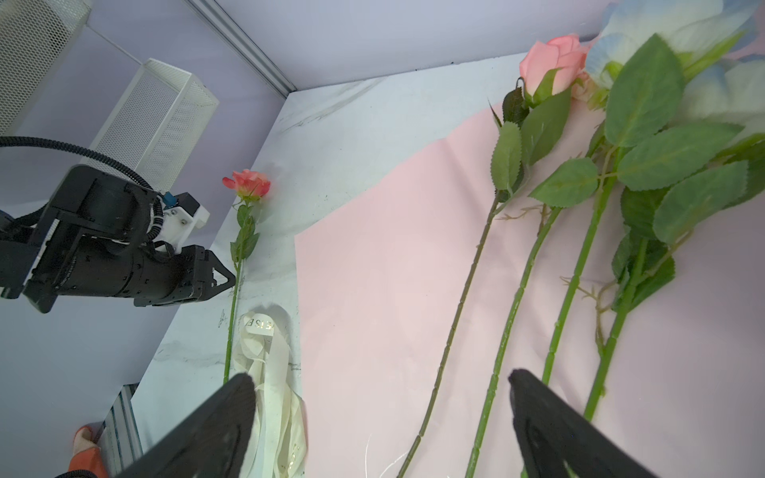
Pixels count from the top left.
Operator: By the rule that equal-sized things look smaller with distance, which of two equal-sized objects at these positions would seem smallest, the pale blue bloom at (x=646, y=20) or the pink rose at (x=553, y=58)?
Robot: the pink rose
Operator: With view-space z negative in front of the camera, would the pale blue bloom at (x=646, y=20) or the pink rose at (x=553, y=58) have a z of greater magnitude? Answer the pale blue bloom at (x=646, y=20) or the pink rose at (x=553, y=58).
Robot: the pink rose
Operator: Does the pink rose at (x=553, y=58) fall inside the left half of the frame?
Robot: no
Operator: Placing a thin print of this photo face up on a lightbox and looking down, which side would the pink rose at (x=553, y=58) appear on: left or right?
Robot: right
